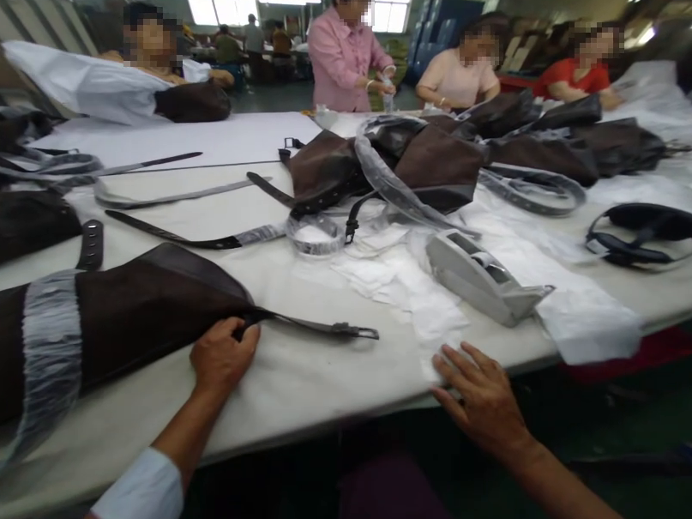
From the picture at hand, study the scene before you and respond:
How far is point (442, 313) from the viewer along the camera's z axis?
0.467 metres

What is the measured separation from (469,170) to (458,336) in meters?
0.485

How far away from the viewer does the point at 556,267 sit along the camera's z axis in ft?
1.861

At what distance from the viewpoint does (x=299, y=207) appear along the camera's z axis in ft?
2.040

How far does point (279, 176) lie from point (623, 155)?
109.3cm

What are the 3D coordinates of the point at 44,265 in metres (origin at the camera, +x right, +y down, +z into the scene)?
(-0.601, 0.015, 0.511)

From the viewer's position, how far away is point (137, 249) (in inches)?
21.34

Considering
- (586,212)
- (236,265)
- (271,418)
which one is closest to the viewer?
(271,418)

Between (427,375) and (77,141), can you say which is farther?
(77,141)

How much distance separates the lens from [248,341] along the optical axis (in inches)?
14.84

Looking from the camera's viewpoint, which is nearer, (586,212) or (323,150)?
(323,150)

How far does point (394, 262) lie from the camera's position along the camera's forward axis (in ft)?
1.807

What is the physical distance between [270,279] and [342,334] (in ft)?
0.605

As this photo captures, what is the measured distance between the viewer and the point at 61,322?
0.292 meters

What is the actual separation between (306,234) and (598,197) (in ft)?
3.026

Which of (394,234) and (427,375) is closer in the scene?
(427,375)

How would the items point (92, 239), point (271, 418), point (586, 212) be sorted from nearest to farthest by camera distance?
point (271, 418) → point (92, 239) → point (586, 212)

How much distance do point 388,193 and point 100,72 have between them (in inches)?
47.10

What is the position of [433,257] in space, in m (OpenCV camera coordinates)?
(0.163, -0.007, 0.510)

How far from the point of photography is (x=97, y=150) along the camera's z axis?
1.000 m

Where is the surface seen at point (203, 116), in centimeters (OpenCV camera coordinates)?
(-65.4, -86.6, 113.9)

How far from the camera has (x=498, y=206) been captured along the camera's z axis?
0.752m

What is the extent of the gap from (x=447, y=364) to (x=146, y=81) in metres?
1.537
